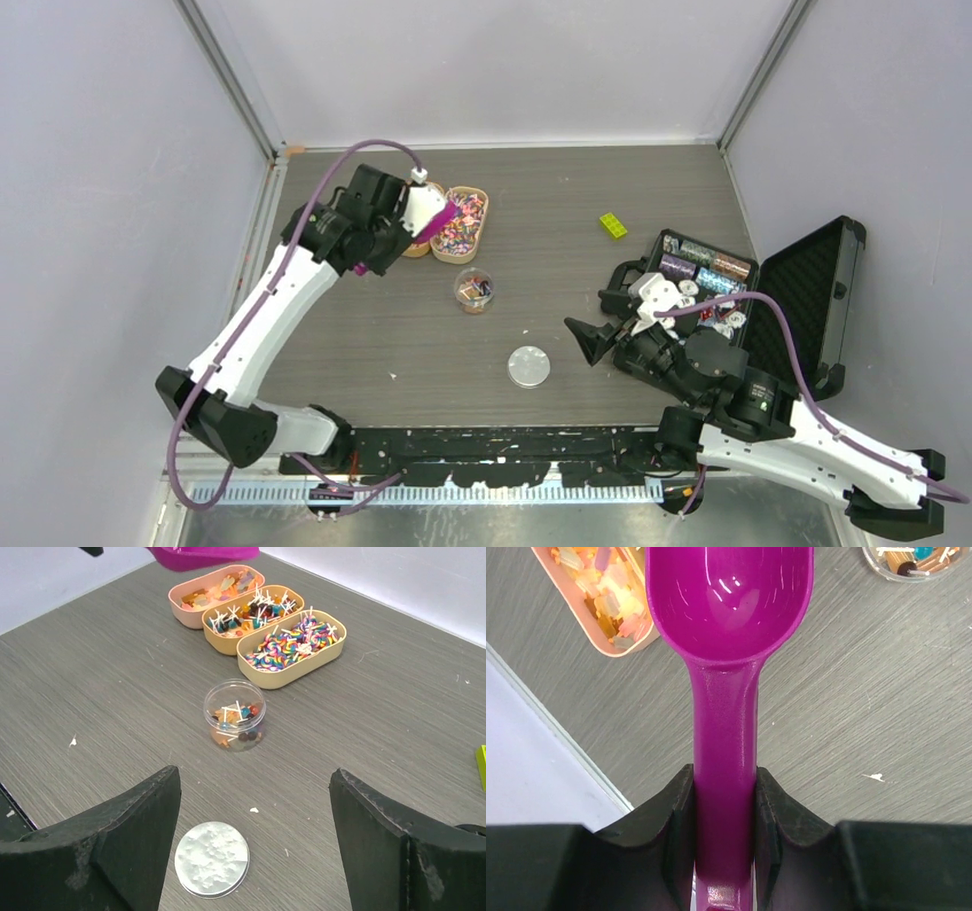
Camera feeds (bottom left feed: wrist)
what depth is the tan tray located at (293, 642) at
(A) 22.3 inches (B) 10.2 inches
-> (A) 22.3 inches
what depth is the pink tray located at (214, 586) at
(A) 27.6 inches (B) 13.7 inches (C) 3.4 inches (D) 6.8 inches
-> (A) 27.6 inches
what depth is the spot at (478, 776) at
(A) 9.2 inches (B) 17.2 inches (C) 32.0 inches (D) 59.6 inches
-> (B) 17.2 inches
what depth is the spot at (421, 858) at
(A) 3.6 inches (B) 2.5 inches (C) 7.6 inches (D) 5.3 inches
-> (B) 2.5 inches
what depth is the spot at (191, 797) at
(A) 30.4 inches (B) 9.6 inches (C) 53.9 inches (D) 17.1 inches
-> (D) 17.1 inches
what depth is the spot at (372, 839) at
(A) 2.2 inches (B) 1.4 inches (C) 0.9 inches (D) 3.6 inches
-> (D) 3.6 inches
